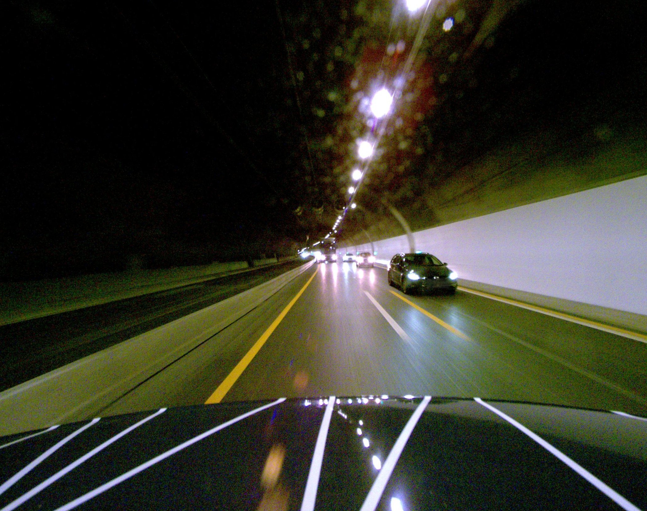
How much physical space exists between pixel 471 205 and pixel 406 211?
885 centimetres

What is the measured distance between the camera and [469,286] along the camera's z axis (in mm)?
11734

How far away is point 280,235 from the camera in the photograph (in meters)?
51.3

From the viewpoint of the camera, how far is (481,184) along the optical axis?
435 inches

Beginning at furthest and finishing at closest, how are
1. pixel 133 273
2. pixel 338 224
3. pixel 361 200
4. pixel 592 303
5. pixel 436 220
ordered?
pixel 338 224 → pixel 361 200 → pixel 436 220 → pixel 133 273 → pixel 592 303

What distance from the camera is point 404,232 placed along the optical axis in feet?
82.6

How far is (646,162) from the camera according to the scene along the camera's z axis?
558 cm

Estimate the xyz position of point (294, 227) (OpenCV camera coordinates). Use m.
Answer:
(-5.53, -5.61, 56.44)

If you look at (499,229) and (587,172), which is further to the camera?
(499,229)

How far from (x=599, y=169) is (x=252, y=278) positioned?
60.0 ft

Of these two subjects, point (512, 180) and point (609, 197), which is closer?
point (609, 197)

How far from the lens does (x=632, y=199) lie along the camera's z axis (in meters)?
6.06

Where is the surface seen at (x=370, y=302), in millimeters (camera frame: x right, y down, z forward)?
(1539, 1512, 9030)

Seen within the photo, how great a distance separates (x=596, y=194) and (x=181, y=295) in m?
14.5

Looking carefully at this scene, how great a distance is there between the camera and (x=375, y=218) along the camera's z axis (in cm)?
3179

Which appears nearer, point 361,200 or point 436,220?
point 436,220

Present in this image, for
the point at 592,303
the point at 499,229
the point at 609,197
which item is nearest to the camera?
the point at 609,197

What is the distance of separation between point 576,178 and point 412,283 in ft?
19.1

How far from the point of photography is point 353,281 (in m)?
15.6

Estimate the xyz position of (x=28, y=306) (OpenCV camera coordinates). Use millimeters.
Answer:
(-9283, 1608, 9266)

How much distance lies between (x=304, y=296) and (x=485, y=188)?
8354 mm

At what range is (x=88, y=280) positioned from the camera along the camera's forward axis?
1170 centimetres

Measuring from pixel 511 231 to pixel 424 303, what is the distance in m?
5.12
